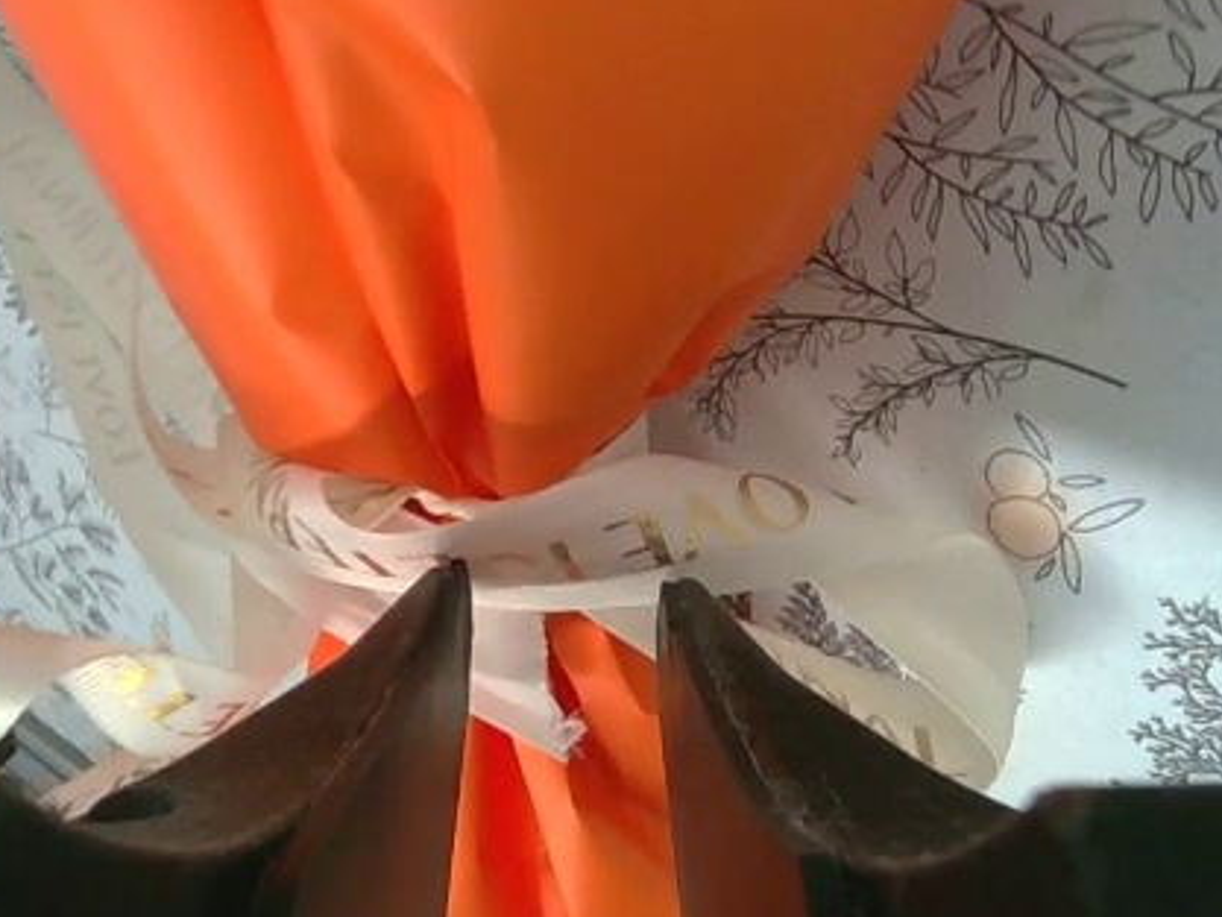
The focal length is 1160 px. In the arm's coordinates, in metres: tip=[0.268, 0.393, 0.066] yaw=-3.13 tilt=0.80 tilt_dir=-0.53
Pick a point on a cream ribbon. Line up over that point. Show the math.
Cream ribbon: at (271, 552)
Spot straight below the gripper: (599, 575)
Offset right in the picture ≈ -0.045 m
Offset up in the picture ≈ -0.005 m
Picture right, in the arm's axes = (cos(yaw), sin(yaw)) = (cos(-3.13), sin(-3.13)) = (-1.000, -0.012)
Picture up, in the arm's axes = (-sin(yaw), cos(yaw)) = (0.012, -1.000)
Move = offset right × picture right + offset up × picture up = -0.045 × (-1.000, -0.012) + (-0.005) × (0.012, -1.000) = (0.045, 0.006) m
Target = tip + move = (0.268, 0.393) + (0.045, 0.006) = (0.313, 0.399) m
Distance to move = √(0.045² + 0.006²) = 0.045 m
Lined up to begin with (within 0.02 m)? 0.045 ≥ 0.02, so no
